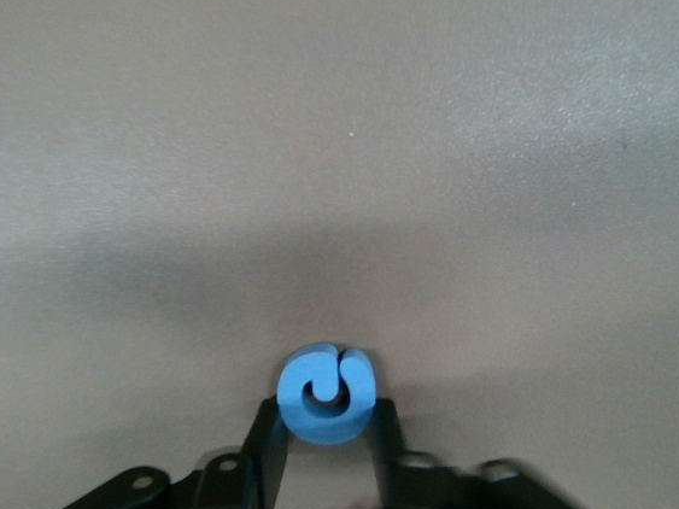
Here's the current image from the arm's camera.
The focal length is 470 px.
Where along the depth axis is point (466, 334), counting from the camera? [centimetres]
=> 14.9
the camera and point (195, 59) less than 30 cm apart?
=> yes
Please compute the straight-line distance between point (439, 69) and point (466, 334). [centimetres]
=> 8.3
